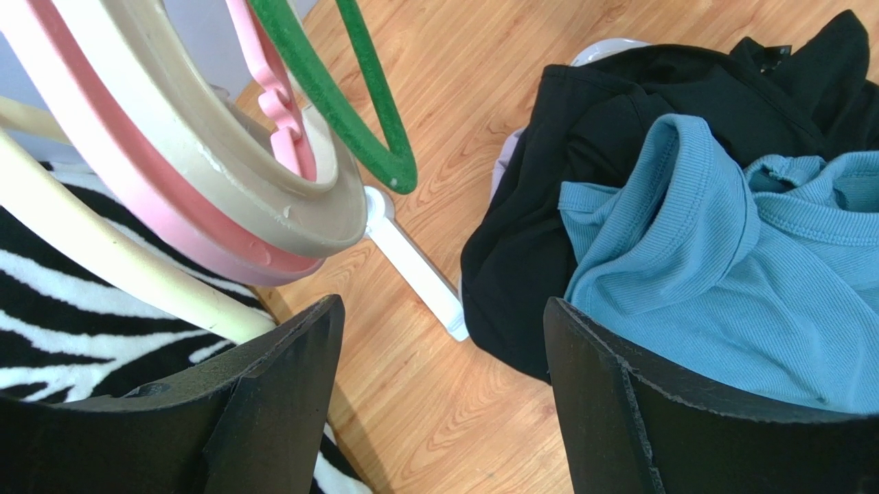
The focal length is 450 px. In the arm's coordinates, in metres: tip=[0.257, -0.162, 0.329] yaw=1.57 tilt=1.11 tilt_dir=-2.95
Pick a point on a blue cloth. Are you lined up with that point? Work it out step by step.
Blue cloth: pixel (728, 252)
Where the gripper would land if it went straight down: (556, 331)
Gap right in the image ~ 0.114 m
Gap up in the image ~ 0.037 m
Image right, in the arm's axes = (cos(yaw), sin(yaw)) = (cos(1.57), sin(1.57)) = (0.001, 1.000)
Image up, in the arm's axes = (-sin(yaw), cos(yaw)) = (-1.000, 0.001)
Move = gap right * image right + gap up * image up = 0.114 * (0.001, 1.000) + 0.037 * (-1.000, 0.001) = (-0.037, 0.114) m
New position = tip + move = (0.257, -0.162) + (-0.037, 0.114) = (0.220, -0.048) m
Distance to move = sqrt((-0.037)**2 + 0.114**2) = 0.120 m
Lined up (within 0.02 m)? 0.120 >= 0.02, so no
